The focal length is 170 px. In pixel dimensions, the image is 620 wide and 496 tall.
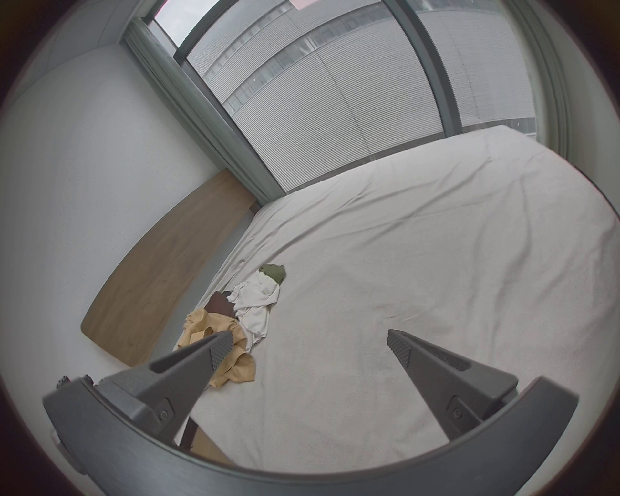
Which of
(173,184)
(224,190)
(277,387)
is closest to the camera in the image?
(277,387)

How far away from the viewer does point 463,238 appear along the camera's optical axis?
32.1 cm

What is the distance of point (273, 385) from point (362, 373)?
223 millimetres

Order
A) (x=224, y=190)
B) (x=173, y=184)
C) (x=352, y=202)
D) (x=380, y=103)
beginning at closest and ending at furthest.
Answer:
1. (x=352, y=202)
2. (x=380, y=103)
3. (x=173, y=184)
4. (x=224, y=190)

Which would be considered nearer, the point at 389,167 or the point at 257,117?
the point at 389,167

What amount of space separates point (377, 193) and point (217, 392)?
0.933m

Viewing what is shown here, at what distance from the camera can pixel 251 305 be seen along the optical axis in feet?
1.680

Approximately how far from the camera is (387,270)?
1.299 feet

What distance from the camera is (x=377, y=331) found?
31.3cm

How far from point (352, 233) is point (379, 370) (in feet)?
1.378

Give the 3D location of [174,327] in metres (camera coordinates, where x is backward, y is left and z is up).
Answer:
(-0.735, 0.771, -0.449)

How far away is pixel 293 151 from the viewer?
1.165 m

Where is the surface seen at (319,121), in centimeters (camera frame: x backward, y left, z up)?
(-97.4, -7.2, 86.9)

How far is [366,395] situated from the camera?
234 mm

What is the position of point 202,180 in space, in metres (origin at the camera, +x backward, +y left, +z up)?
(-1.133, 0.844, 0.542)

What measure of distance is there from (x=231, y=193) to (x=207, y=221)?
0.343m

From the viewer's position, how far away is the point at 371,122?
35.28 inches

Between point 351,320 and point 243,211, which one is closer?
point 351,320

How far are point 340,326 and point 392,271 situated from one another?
7.27 inches

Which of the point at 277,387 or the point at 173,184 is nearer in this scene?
the point at 277,387

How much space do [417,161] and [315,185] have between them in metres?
0.685

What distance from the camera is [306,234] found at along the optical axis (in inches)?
28.38

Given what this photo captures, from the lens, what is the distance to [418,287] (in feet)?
1.056
